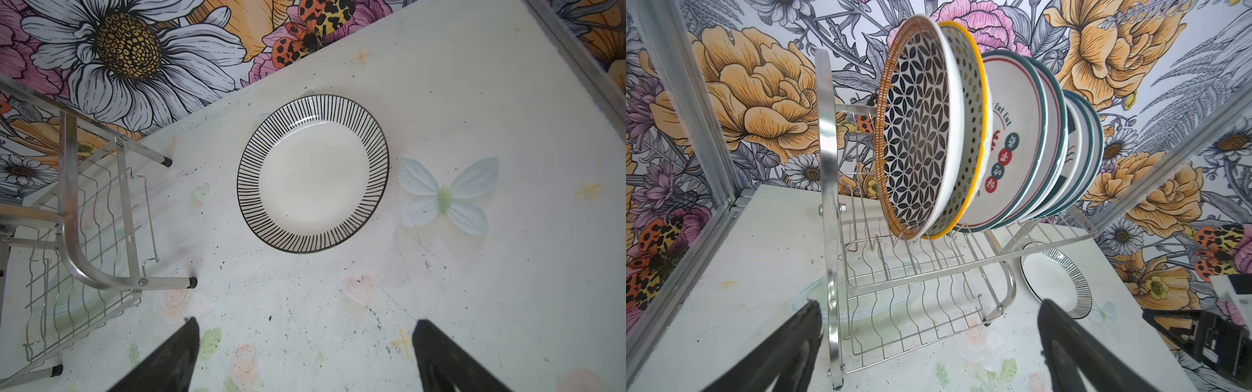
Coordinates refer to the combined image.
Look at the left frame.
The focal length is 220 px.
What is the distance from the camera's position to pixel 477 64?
0.283 m

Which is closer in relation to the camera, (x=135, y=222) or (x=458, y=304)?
(x=458, y=304)

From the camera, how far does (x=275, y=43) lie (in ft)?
1.211

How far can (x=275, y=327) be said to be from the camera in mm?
283

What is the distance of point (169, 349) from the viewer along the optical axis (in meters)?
0.075

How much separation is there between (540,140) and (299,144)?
0.923 feet

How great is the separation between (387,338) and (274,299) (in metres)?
0.143

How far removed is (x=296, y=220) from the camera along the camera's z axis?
1.004 ft

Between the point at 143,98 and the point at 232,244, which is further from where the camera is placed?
the point at 143,98

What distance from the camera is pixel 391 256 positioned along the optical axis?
259 mm

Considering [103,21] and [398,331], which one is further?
[103,21]

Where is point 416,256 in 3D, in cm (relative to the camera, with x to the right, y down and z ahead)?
(12.6, 5.3, 25.0)

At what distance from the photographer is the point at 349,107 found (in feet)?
0.935

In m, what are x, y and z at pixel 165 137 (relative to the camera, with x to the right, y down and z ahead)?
(-0.291, -0.135, 0.452)

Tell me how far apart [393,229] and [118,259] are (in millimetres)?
481

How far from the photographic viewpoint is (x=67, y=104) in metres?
0.388

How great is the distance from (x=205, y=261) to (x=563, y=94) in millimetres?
495
